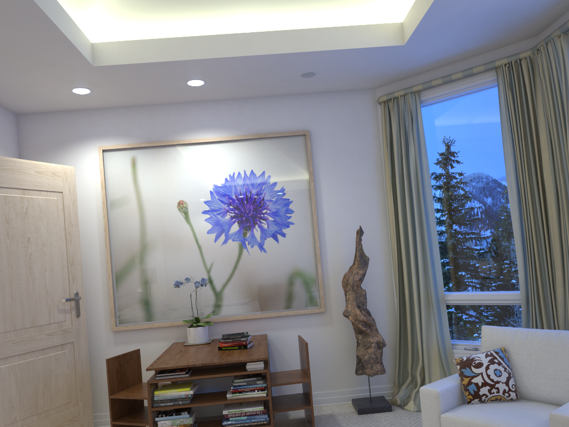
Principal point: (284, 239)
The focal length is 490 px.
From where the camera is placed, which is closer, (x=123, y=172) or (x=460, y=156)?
(x=460, y=156)

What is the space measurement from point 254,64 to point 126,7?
863mm

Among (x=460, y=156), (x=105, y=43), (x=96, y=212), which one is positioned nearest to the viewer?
(x=105, y=43)

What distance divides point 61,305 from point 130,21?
6.59ft

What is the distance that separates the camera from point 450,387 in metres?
2.59

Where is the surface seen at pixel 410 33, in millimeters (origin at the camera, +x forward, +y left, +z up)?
(3053, -781, 1283)

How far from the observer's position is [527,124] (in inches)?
127

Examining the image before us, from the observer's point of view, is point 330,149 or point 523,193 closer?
point 523,193

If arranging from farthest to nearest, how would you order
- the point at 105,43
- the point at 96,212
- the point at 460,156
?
the point at 96,212
the point at 460,156
the point at 105,43

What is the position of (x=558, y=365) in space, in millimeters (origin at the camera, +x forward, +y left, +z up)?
(2452, -1366, -623)

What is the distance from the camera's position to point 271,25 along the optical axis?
3254 millimetres

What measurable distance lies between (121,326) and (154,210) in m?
0.94

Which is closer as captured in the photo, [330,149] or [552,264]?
[552,264]

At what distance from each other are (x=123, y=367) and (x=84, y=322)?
513 millimetres

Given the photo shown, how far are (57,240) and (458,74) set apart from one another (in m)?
3.11

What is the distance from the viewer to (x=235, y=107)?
3.97 metres

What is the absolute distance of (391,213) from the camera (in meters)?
3.92

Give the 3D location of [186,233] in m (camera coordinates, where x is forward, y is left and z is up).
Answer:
(3.91, 0.78, 0.05)

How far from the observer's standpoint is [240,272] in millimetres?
3917

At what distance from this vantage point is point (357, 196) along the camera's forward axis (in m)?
3.98

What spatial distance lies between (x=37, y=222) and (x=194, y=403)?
5.54 feet

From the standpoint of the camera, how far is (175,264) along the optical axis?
12.8 ft

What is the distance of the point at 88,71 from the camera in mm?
3174
